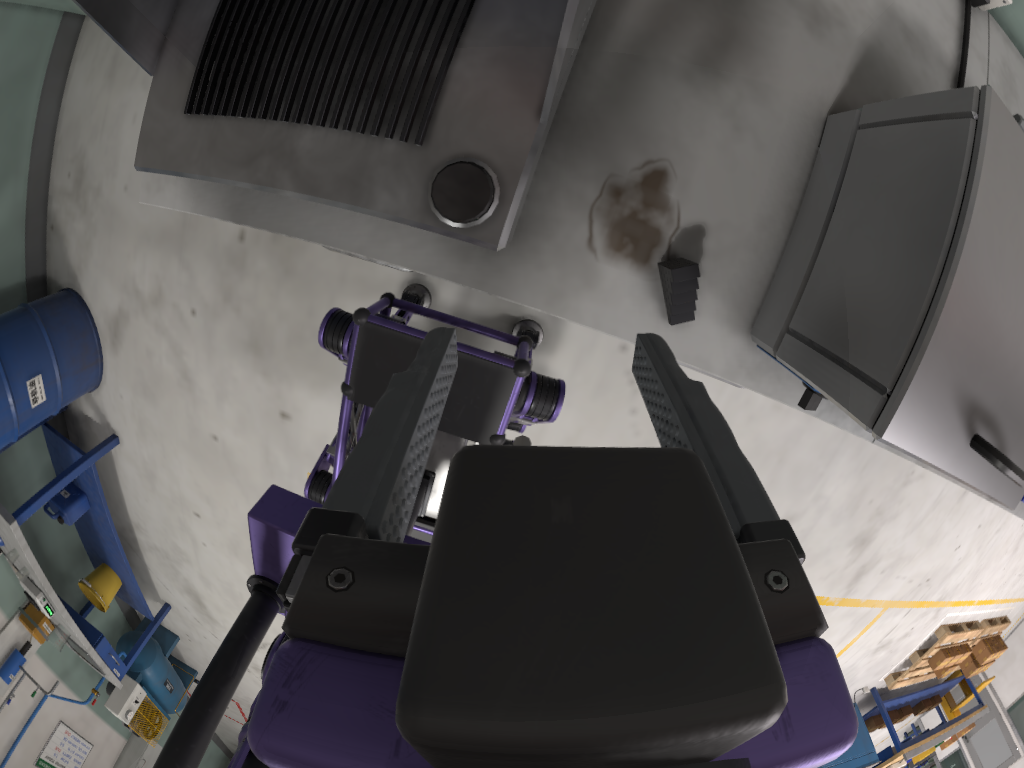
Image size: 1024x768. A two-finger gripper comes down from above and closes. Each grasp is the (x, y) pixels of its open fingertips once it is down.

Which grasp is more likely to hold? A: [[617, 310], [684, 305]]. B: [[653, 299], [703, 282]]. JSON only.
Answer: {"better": "B", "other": "finger_hits_object"}

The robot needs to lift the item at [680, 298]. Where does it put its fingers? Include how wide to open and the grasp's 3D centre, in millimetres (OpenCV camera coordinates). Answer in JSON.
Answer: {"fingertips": [[655, 300], [702, 289]], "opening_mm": 47, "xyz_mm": [152, -81, 364]}

